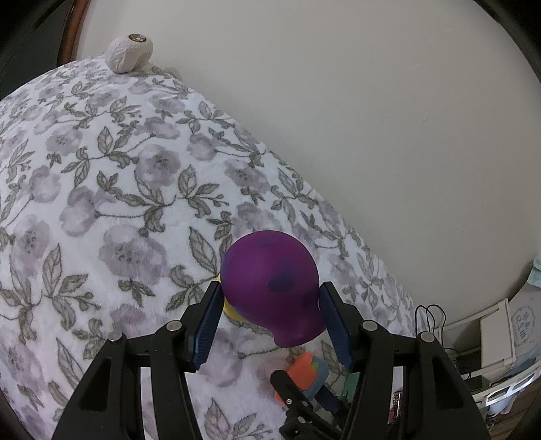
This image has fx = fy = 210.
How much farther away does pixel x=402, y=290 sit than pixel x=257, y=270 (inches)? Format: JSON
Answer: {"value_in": 12.4}
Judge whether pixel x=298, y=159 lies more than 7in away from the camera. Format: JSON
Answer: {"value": true}
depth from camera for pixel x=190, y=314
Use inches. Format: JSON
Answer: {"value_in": 3.1}
